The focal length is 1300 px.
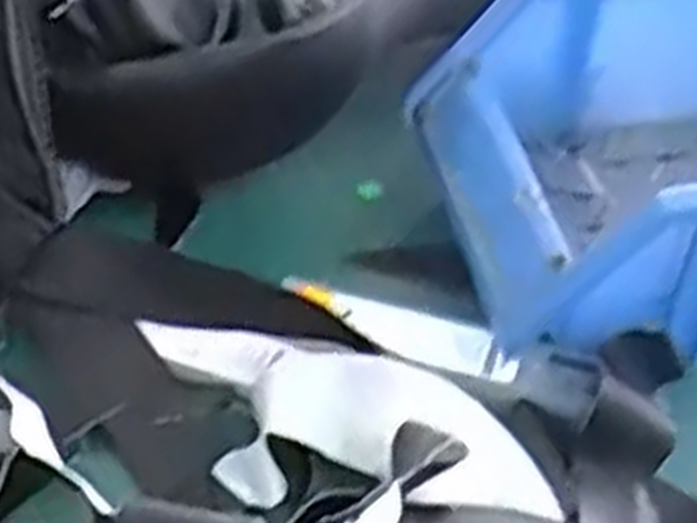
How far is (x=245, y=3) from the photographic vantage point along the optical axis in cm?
43.0

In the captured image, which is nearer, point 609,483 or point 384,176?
point 609,483

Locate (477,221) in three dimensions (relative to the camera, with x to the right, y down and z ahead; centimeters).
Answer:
(4.2, -1.3, 41.9)

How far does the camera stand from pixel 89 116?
1.350ft

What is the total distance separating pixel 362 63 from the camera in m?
0.449

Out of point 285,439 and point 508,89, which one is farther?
point 508,89

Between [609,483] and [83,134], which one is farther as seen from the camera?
[83,134]

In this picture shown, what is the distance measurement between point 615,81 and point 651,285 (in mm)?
118

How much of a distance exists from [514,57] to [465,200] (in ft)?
0.176

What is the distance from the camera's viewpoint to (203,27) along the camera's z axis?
0.428m

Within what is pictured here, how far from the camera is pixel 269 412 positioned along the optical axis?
35.8 cm

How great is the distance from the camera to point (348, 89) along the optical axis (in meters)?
0.454

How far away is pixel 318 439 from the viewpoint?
0.352 metres

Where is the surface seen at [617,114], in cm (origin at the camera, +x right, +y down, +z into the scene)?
(9.9, -5.4, 48.5)

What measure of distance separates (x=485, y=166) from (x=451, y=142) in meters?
0.021

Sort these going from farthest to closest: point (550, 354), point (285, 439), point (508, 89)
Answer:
point (508, 89), point (550, 354), point (285, 439)

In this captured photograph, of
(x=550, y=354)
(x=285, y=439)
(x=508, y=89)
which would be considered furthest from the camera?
(x=508, y=89)

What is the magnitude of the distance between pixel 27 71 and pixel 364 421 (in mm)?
154

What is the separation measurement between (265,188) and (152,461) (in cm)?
11.3

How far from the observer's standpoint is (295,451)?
0.366 meters

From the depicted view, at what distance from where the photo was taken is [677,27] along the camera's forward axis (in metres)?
0.465

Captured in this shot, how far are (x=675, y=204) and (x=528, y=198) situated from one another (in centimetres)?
5.6

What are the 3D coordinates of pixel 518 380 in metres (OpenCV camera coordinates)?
(0.052, 0.037, 0.397)
